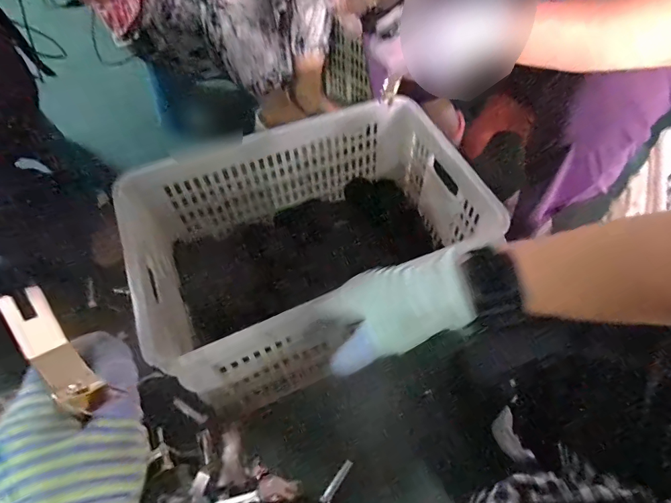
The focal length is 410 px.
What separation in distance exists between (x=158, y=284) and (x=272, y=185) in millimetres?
286

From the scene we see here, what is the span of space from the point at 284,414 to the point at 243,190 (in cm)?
41.3

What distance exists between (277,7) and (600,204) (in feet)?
2.78

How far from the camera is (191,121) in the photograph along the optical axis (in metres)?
1.20

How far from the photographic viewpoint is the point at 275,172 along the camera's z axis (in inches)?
31.53

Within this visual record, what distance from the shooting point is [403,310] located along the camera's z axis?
29.2 cm

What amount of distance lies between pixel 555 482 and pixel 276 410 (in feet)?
1.53

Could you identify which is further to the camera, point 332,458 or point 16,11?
point 16,11

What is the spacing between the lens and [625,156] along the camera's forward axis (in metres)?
0.55

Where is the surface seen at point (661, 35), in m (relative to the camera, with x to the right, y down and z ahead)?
(0.475, -0.315, 0.566)

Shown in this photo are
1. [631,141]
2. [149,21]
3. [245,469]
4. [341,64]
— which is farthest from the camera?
[341,64]

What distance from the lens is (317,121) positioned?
2.532 feet

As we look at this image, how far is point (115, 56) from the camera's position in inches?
41.04

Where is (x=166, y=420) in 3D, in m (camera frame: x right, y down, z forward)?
(-0.276, 0.277, 0.704)

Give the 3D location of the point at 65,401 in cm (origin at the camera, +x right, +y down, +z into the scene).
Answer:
(-14.5, 8.1, 23.6)

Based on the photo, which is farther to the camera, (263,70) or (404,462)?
(263,70)

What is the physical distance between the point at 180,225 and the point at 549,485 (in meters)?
0.72

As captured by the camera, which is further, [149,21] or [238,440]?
[149,21]

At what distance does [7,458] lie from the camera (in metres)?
0.22

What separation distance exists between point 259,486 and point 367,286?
18.60 inches

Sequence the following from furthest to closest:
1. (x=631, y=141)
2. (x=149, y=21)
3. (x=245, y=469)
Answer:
1. (x=149, y=21)
2. (x=245, y=469)
3. (x=631, y=141)

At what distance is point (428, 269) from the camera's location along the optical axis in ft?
0.98

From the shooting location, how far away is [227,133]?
1242mm
